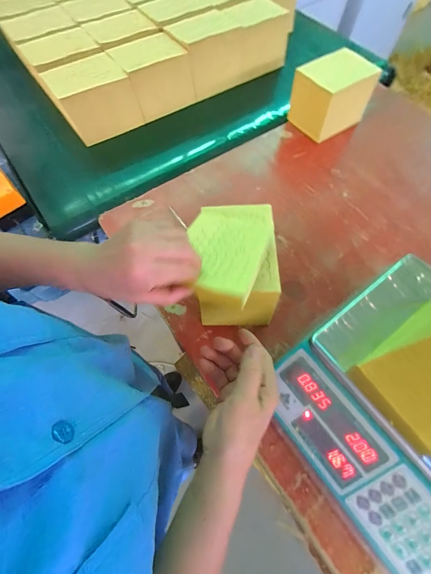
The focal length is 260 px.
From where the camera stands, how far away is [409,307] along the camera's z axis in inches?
15.13

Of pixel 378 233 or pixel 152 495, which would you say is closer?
pixel 152 495

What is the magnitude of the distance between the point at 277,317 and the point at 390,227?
330 mm

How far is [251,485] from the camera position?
112.3 centimetres

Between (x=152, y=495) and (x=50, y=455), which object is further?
(x=152, y=495)

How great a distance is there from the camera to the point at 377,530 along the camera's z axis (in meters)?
0.306

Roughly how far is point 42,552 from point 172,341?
1200 millimetres

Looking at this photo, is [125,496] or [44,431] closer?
[44,431]

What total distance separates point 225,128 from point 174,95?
17.6 centimetres

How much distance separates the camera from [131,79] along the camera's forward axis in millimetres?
577

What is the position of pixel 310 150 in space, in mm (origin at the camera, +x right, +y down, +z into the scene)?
(238, -343, 651)

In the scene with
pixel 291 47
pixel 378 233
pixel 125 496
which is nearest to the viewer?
pixel 125 496

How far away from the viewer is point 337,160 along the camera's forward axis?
635 mm

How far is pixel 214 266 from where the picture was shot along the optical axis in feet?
1.058

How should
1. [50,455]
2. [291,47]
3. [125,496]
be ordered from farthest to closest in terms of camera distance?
1. [291,47]
2. [125,496]
3. [50,455]

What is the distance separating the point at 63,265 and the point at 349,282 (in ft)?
1.557

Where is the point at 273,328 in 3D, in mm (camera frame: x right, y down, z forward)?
(103, 74, 457)

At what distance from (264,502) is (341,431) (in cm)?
104.5

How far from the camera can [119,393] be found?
246 millimetres

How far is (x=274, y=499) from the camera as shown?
1.083m

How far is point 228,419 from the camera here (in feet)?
0.832

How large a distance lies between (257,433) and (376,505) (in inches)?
7.72

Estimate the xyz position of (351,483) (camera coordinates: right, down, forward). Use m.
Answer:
(0.168, 0.244, 0.320)
